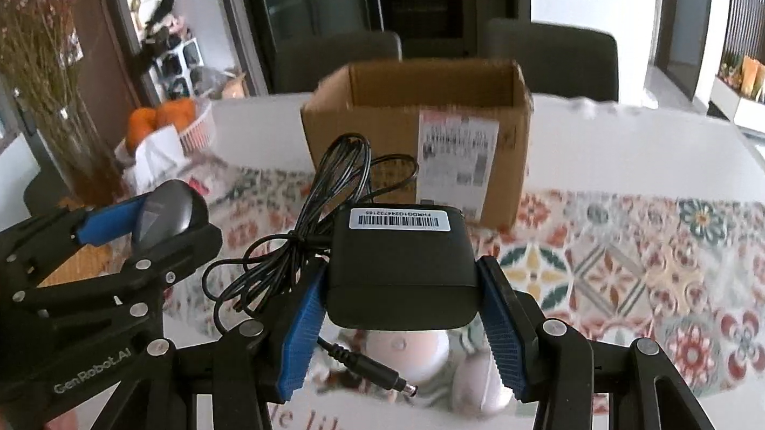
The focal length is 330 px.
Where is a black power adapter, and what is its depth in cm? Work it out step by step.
Position in the image: (401, 270)
Edges: (328, 267), (475, 267)
Apparent size = 475 - 328 = 147 px
Real size ≈ 4.8 cm
Distance = focal length * real size / apparent size = 330 * 4.8 / 147 = 10.8 cm
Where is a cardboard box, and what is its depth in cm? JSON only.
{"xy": [449, 112], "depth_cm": 29.3}
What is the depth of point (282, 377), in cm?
6.3
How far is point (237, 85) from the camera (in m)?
1.728
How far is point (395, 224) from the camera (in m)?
0.119
